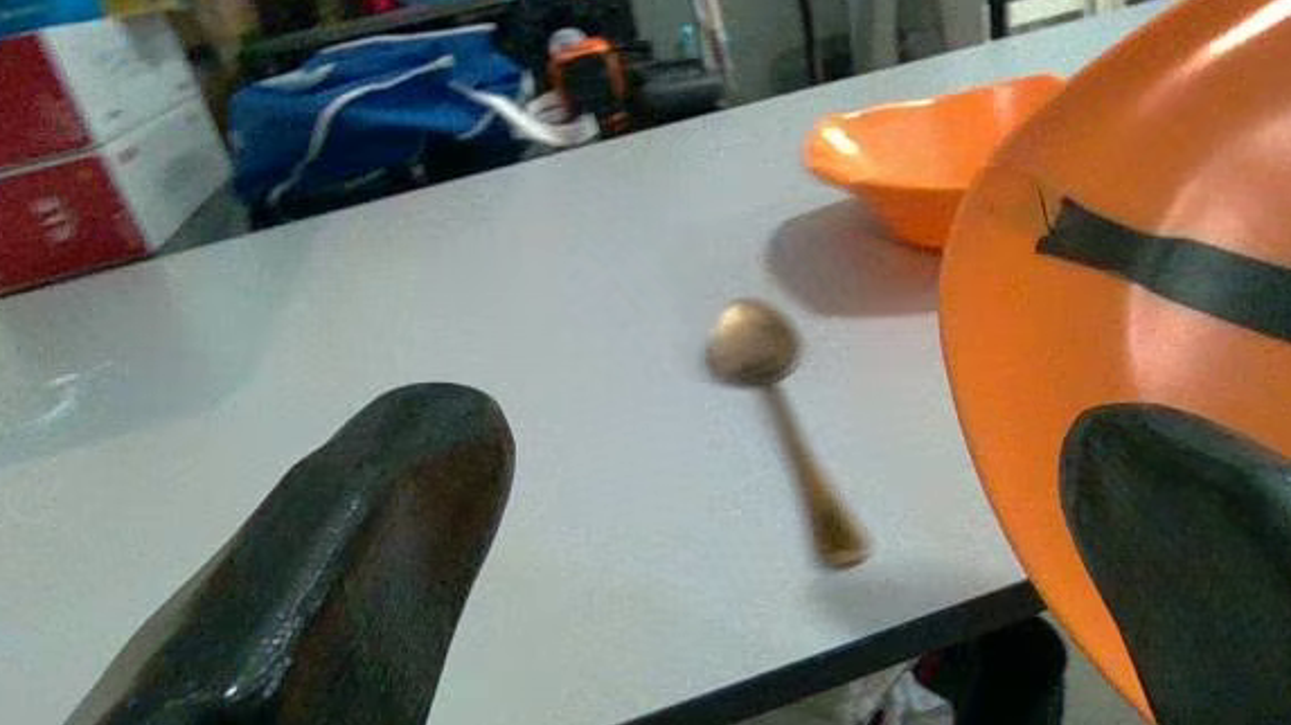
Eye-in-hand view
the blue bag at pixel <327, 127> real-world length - 31.0 centimetres
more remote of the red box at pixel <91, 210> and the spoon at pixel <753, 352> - the red box
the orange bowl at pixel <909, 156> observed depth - 55.3 centimetres
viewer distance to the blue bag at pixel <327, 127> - 86.0 centimetres
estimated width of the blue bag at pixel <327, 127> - 13.6 centimetres
